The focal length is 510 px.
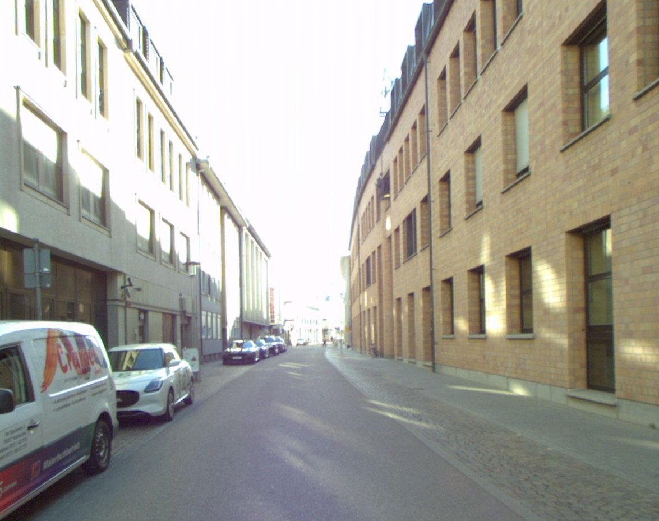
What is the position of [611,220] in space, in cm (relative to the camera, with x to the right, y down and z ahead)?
(471, -61, 929)

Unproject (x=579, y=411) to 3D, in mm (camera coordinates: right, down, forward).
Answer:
(4744, 2934, 9901)

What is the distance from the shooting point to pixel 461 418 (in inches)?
399

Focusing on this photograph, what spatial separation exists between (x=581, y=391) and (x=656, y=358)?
263 cm

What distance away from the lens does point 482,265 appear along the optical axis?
15.5 metres

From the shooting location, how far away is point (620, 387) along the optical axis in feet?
28.7

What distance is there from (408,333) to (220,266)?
1568cm

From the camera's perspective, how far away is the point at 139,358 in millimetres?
9739

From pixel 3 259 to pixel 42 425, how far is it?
8.41 metres

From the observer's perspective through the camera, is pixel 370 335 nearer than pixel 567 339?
No

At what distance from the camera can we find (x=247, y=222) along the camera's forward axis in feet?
149

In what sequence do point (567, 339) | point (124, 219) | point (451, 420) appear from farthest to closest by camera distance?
point (124, 219)
point (567, 339)
point (451, 420)

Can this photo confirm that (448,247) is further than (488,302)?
Yes

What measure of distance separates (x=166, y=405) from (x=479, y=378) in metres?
9.93

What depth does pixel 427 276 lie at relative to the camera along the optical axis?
857 inches

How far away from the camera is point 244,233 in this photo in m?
46.7

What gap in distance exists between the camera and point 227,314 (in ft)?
126

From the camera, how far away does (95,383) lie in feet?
18.7

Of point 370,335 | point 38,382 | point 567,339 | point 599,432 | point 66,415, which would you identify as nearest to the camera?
point 38,382

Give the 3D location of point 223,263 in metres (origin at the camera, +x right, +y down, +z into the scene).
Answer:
(-8.23, 0.30, 38.81)

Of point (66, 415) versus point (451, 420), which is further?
point (451, 420)

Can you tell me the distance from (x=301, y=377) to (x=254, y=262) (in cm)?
3538

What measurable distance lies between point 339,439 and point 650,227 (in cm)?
567
